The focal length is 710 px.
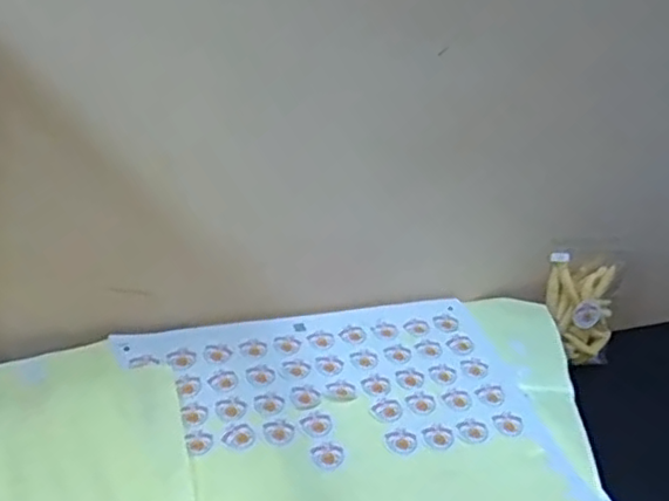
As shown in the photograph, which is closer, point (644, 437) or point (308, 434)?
point (308, 434)

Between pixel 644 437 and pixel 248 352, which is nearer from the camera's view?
pixel 248 352

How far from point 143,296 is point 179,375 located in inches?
3.02

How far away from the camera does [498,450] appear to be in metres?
0.54

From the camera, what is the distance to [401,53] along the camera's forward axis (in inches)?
18.84

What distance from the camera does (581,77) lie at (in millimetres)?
454

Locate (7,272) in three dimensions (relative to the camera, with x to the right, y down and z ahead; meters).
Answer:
(-0.253, 0.017, 0.552)

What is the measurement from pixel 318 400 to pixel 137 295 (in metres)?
0.18

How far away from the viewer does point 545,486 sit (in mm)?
515

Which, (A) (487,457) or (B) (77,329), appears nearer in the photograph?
(A) (487,457)

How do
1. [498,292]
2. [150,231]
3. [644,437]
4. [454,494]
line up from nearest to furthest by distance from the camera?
[454,494] → [150,231] → [498,292] → [644,437]

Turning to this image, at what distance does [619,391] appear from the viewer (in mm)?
841

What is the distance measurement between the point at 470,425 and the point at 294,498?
156 mm

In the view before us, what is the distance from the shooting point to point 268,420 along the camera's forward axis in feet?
1.79

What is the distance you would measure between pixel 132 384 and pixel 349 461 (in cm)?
17.6

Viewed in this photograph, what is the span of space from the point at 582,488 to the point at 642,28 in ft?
1.07

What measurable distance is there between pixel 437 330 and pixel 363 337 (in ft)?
0.23

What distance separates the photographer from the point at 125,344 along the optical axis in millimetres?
597

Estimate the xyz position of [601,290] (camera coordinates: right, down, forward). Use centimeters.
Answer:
(27.2, 4.1, 72.3)

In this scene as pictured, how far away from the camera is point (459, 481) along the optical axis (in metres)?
0.52

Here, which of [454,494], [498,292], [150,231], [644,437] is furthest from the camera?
[644,437]

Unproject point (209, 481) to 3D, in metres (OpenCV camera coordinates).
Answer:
(-0.086, 0.160, 0.491)

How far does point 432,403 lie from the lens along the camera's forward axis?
579 mm
